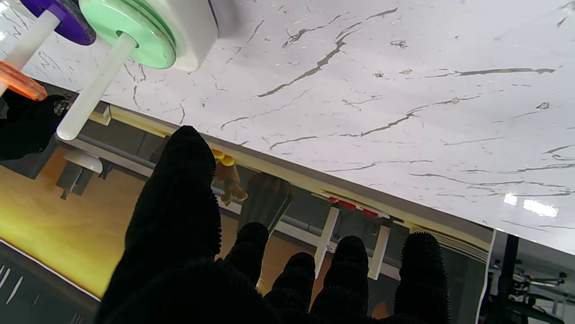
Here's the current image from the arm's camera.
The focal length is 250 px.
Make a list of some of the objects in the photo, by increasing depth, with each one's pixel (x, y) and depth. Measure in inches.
- orange disc: [17, 82], 6.3 in
- purple disc with white handle: [73, 26], 6.8 in

